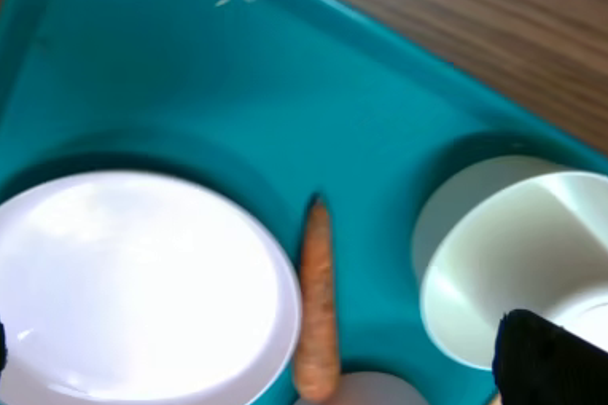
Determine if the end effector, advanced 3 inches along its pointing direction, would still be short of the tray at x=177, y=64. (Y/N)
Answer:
Y
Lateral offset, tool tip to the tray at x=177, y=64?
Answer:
Left by 3.4 centimeters
